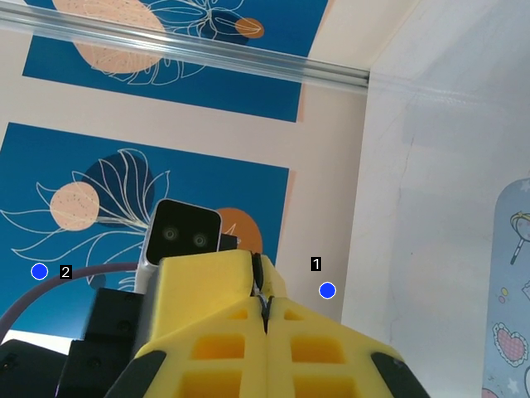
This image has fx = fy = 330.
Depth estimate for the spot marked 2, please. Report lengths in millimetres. ~650 mm
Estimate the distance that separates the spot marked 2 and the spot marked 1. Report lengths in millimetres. ~589 mm
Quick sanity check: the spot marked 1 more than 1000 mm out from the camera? no
